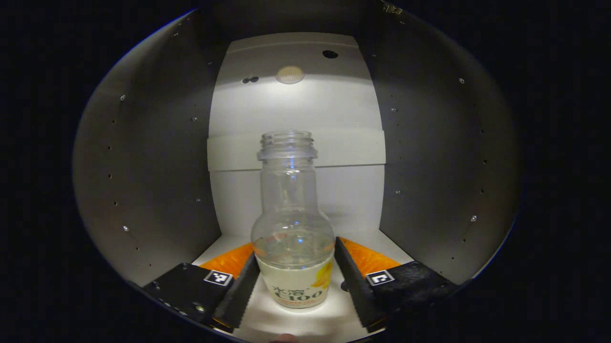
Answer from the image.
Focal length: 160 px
I need the actual distance from the bottle at 291,223 to the white back wall at 296,105, not the on-screen one. No need to be exact. Tell me briefly.
=> Best guess: 23 centimeters.
I need the actual distance from pixel 324,75 to pixel 250,74, not the on-screen one. No need to be exact. Tell me briefly.
=> Best guess: 15 centimeters.
I need the actual distance from pixel 286,153 to pixel 234,78, not the on-screen one. No need to be exact. Tell me briefly.
=> Best guess: 29 centimeters.
I need the actual distance from pixel 221,80 to pixel 250,132, not the on-screen one. No need to be exact. Tell me briefly.
=> Best guess: 18 centimeters.
